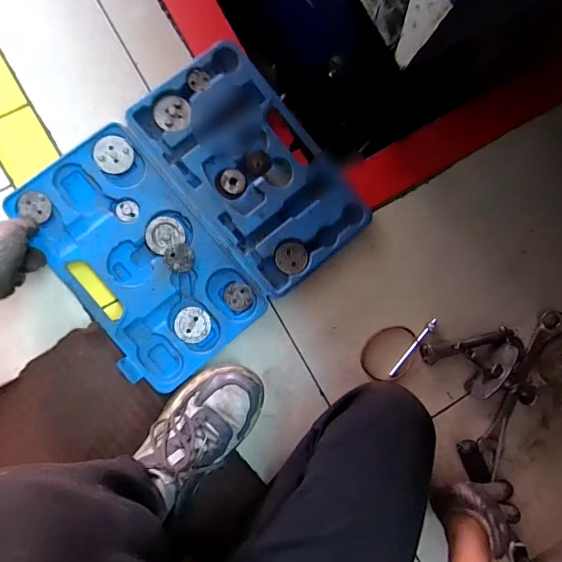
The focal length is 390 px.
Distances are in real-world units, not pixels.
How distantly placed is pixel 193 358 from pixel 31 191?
12.51 inches

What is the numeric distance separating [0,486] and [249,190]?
0.464 m

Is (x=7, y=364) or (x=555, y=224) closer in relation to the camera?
(x=7, y=364)

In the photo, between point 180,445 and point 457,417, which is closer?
point 180,445

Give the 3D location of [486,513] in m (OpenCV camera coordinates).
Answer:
(0.279, 0.315, 0.530)

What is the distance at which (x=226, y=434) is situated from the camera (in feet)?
1.632

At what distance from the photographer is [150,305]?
1.781 feet

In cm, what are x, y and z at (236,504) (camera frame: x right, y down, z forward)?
(-6.5, 32.3, 56.6)

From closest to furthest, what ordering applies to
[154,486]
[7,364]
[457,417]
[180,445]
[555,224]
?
[154,486]
[180,445]
[7,364]
[457,417]
[555,224]

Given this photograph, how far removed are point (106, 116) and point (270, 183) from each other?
0.849 ft

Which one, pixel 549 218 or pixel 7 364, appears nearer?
pixel 7 364

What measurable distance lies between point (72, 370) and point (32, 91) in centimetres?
40.1

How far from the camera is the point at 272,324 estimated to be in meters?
0.582

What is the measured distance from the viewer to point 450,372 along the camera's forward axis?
0.597 metres

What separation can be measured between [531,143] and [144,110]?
0.716 meters

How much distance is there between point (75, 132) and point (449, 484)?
2.465 feet

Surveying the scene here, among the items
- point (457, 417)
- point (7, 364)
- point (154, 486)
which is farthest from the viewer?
point (457, 417)

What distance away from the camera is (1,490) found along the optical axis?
0.159 metres

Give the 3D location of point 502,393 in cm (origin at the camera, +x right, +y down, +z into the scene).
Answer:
(33.6, 17.1, 59.3)

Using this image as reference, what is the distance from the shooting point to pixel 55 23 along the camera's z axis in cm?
57.1

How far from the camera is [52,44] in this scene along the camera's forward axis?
0.570m

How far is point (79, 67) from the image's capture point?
0.574 m

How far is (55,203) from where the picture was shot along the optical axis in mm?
537
